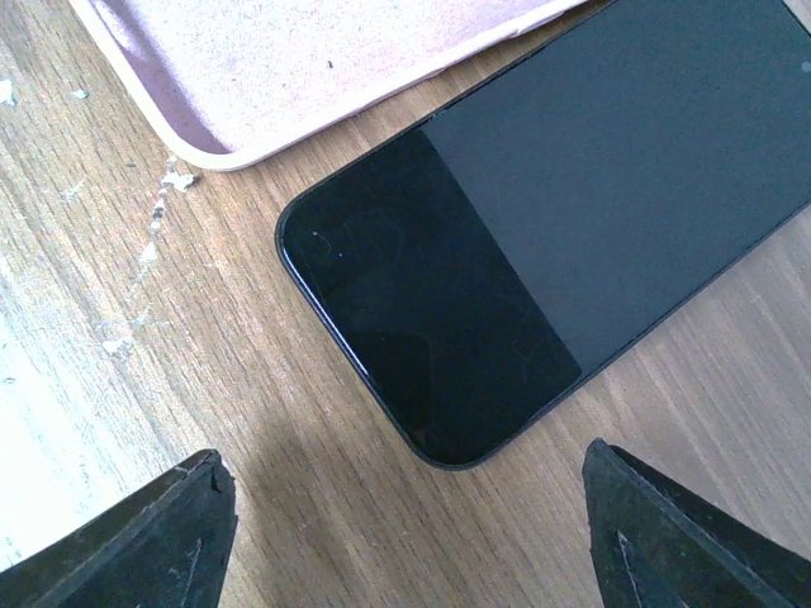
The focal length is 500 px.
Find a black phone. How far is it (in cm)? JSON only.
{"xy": [488, 259], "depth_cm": 11.2}
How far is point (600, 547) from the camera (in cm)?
8.9
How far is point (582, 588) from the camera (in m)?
0.11
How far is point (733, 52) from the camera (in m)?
0.13
